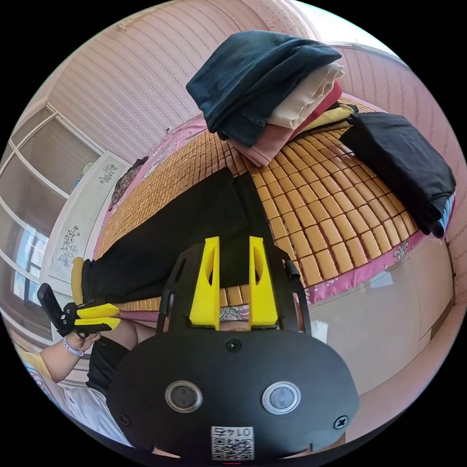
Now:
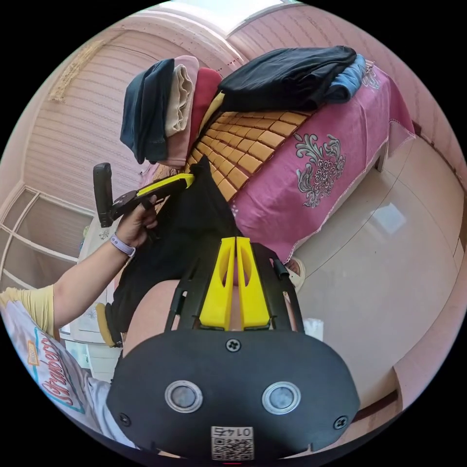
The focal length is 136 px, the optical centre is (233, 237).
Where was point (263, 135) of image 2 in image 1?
[387, 222]
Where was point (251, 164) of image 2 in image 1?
[372, 249]
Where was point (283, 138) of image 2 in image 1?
[399, 241]
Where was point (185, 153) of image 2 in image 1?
[274, 154]
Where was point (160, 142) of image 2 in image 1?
[257, 124]
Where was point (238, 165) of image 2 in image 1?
[360, 238]
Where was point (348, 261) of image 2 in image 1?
[342, 311]
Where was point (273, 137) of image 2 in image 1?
[394, 233]
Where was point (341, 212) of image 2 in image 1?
hidden
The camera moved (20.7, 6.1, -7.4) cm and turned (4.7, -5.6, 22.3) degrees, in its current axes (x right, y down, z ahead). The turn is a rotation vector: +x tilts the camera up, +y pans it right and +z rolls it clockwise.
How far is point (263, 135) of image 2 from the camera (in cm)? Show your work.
Match in image 1: (387, 222)
Lens distortion: too large to triangulate
Depth ~ 20.0 cm
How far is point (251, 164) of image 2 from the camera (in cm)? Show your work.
Match in image 1: (372, 249)
Lens distortion: too large to triangulate
Depth ~ 20.7 cm
